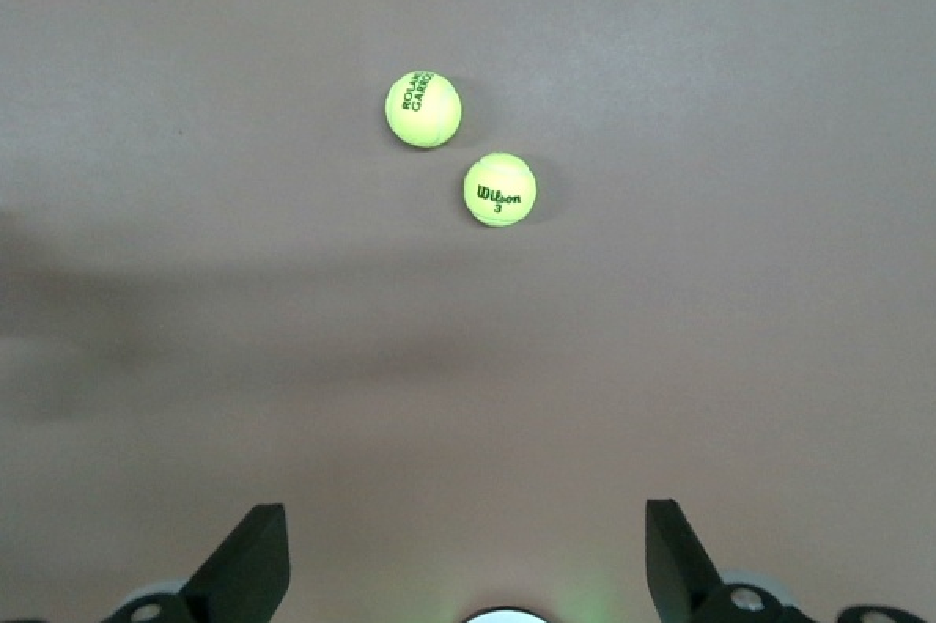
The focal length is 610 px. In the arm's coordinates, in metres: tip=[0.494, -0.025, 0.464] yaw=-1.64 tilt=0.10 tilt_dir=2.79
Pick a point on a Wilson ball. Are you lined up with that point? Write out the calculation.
Wilson ball: pixel (499, 189)
Going straight down, the gripper lands at: (505, 251)
Error right in the image ~ -0.003 m
Error up in the image ~ 0.065 m
Image right, in the arm's axes = (cos(yaw), sin(yaw)) = (cos(-1.64), sin(-1.64)) = (-0.069, -0.998)
Image up, in the arm's axes = (-sin(yaw), cos(yaw)) = (0.998, -0.069)
Move = error right * image right + error up * image up = -0.003 * (-0.069, -0.998) + 0.065 * (0.998, -0.069) = (0.065, -0.001) m
Goal = tip + move = (0.494, -0.025) + (0.065, -0.001) = (0.559, -0.026) m
Length of the move = sqrt(0.065**2 + (-0.001)**2) = 0.065 m
Lined up (within 0.02 m)? 0.065 >= 0.02, so no
